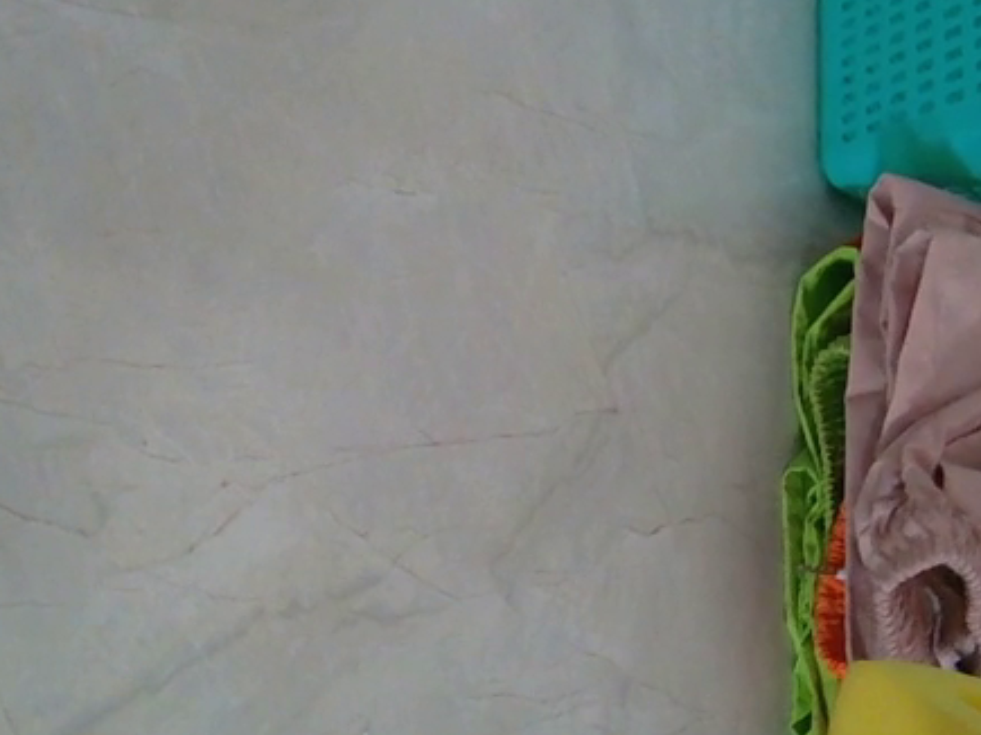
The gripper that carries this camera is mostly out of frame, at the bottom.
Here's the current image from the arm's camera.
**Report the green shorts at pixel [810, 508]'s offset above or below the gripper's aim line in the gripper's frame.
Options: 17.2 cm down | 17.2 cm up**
17.2 cm down

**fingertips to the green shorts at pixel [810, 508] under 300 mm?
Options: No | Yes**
No

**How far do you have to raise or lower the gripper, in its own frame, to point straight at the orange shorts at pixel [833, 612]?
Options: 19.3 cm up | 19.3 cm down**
19.3 cm down

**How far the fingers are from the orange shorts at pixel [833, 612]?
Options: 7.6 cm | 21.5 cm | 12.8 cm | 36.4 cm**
36.4 cm

